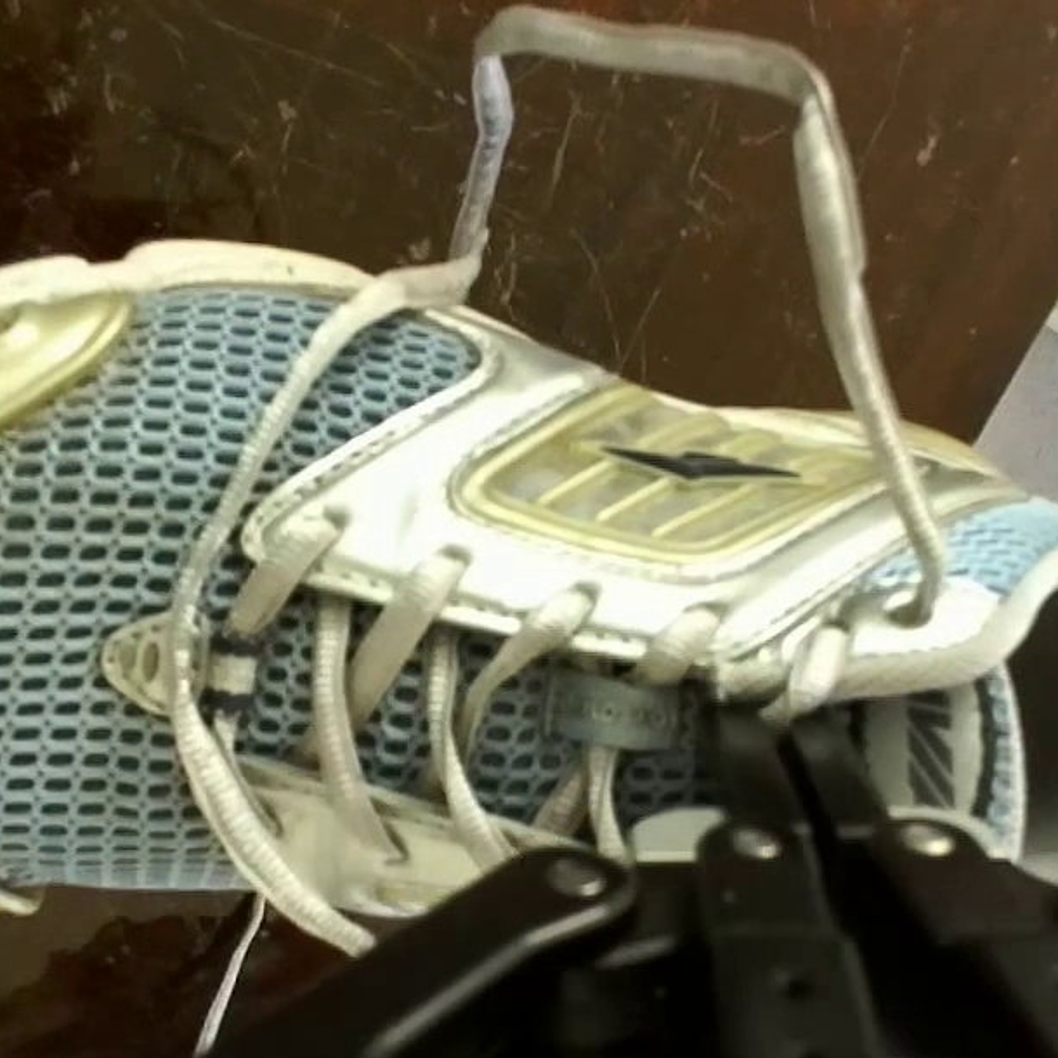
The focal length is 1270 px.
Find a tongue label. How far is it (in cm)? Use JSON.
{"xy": [604, 713], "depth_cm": 17.2}
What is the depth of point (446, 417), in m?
0.186
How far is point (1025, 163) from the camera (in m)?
0.458
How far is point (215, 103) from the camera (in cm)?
34.4
